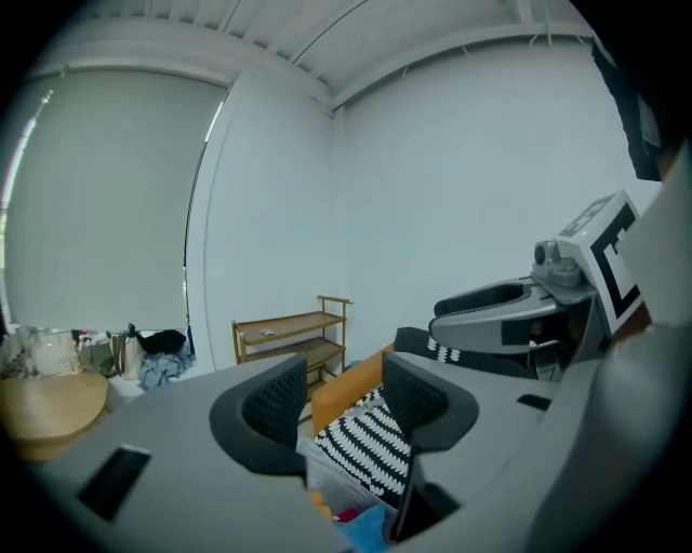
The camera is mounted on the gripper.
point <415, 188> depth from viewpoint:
84.4cm
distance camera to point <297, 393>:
7.3cm
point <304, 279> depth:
136.6cm
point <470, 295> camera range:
15.3cm
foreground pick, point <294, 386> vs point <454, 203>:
point <294, 386>
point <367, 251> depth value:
107.1cm
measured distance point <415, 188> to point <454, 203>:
24.4cm
